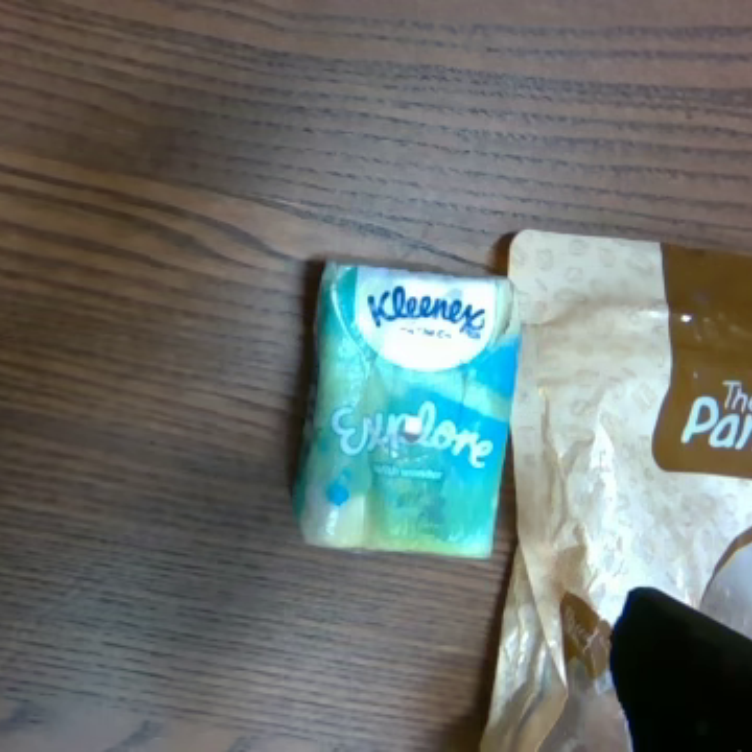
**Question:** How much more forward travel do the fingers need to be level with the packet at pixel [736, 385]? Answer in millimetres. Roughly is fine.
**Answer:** ~93 millimetres.

